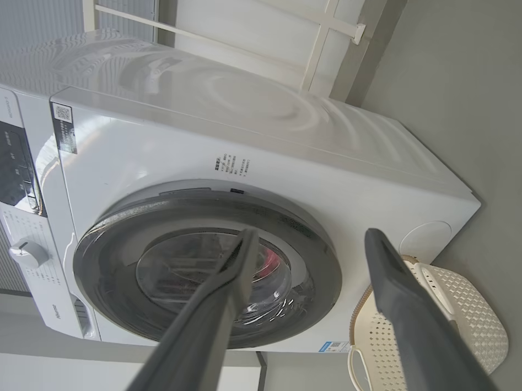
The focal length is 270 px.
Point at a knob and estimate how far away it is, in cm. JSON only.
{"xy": [27, 254], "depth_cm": 45.1}
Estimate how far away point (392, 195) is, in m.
0.46
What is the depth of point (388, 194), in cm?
46.1
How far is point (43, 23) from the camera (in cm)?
95.7
